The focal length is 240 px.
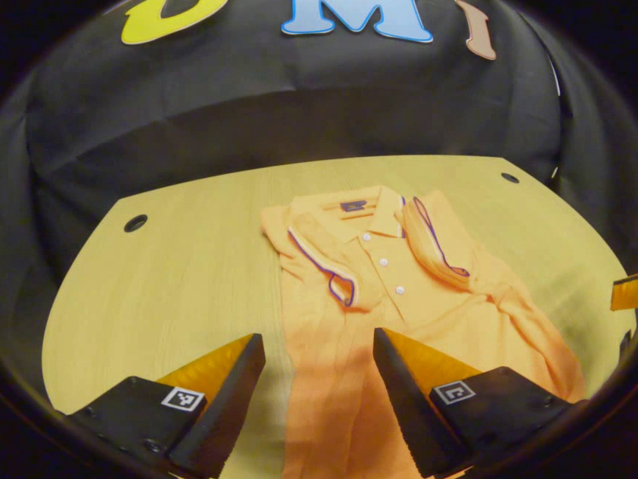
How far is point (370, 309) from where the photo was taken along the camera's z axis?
0.205 metres

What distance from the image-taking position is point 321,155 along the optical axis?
53.0 cm

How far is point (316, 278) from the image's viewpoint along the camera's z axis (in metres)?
0.244

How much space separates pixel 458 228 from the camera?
11.52 inches

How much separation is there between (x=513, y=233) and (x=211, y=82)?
2.215 ft

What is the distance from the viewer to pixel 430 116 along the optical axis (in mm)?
472

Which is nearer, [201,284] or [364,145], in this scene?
[201,284]

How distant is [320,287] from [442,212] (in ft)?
0.731

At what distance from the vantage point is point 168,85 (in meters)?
0.333

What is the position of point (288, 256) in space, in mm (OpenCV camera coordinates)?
(-36, 22, 274)

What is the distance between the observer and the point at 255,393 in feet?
0.501

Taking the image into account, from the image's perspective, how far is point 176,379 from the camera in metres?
0.074

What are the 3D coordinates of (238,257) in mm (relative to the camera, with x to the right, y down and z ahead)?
(-105, 27, 290)

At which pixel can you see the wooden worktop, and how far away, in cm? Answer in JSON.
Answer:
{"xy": [174, 289], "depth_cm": 24.4}

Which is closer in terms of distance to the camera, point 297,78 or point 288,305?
point 288,305

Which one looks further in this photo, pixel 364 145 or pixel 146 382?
pixel 364 145

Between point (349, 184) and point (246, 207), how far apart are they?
0.656ft

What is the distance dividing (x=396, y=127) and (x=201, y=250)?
1.723 feet
